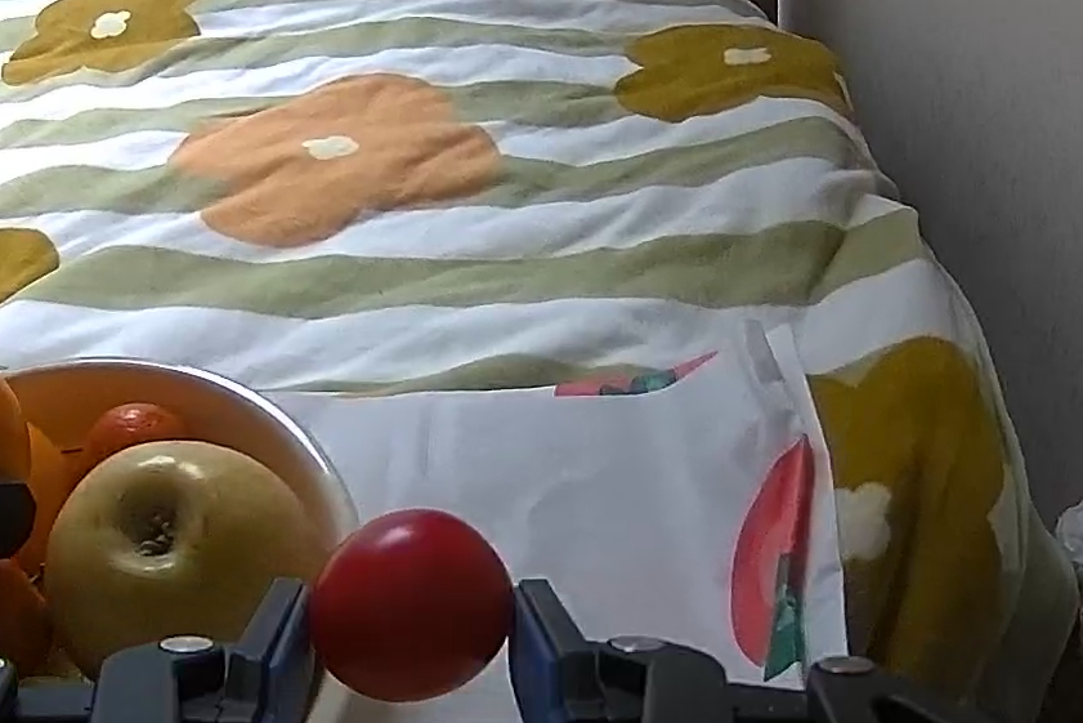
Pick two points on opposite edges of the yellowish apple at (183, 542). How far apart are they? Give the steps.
Physical size ≈ 6.8 cm
Opposite edges: (43, 579), (305, 511)
Apparent size = √((305 − 43)² + (579 − 511)²) = 271 px
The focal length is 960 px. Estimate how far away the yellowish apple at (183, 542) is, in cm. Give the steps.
Depth = focal length × physical size ÷ apparent size = 960 × 6.8 ÷ 271 = 24.1 cm
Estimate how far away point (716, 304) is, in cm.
63.0
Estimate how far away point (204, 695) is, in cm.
9.9
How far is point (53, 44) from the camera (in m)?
1.100
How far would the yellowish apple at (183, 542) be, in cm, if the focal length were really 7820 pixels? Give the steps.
Depth = focal length × physical size ÷ apparent size = 7820 × 6.8 ÷ 271 = 196.2 cm
